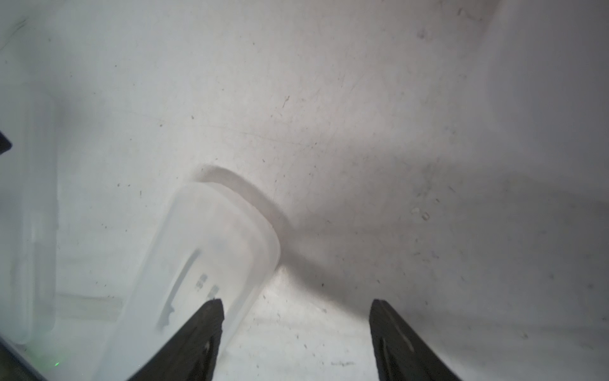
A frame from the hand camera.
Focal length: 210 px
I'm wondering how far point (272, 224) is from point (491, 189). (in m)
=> Straight line: 0.108 meters.
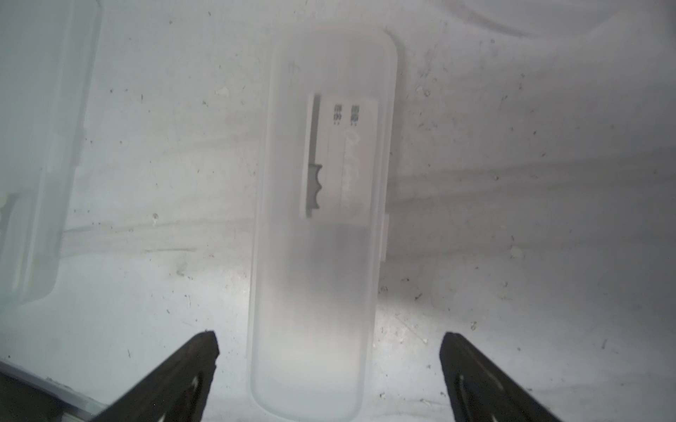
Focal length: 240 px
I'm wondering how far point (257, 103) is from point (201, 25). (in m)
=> Straight line: 0.062 meters.
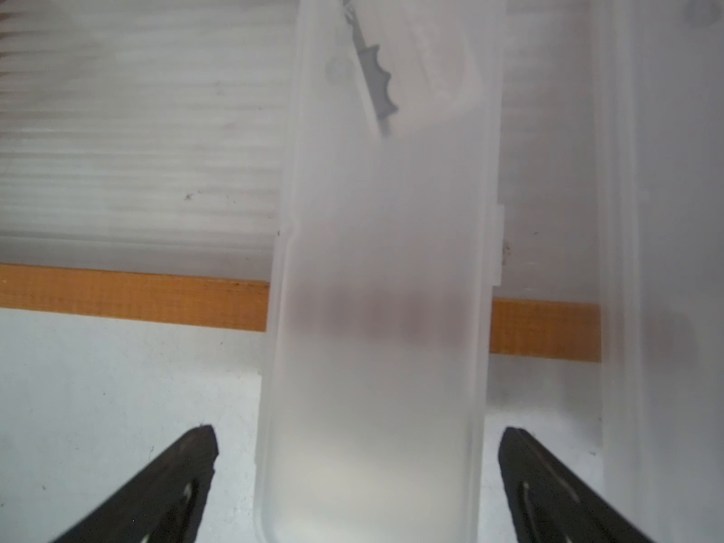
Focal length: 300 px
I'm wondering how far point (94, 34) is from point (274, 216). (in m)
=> Straight line: 0.141 meters.
